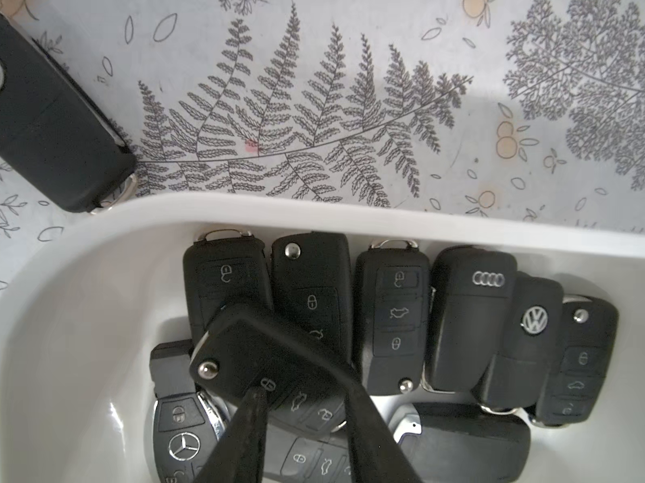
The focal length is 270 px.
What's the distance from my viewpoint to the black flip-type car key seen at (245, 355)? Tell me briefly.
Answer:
The depth of the black flip-type car key seen at (245, 355) is 9.2 cm.
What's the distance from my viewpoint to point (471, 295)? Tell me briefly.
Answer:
The depth of point (471, 295) is 12.0 cm.
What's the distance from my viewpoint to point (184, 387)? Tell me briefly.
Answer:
The depth of point (184, 387) is 11.0 cm.
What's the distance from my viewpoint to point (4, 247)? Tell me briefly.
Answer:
The depth of point (4, 247) is 10.2 cm.
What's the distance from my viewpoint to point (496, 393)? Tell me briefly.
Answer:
The depth of point (496, 393) is 13.8 cm.
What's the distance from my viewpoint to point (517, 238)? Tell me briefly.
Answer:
The depth of point (517, 238) is 6.9 cm.
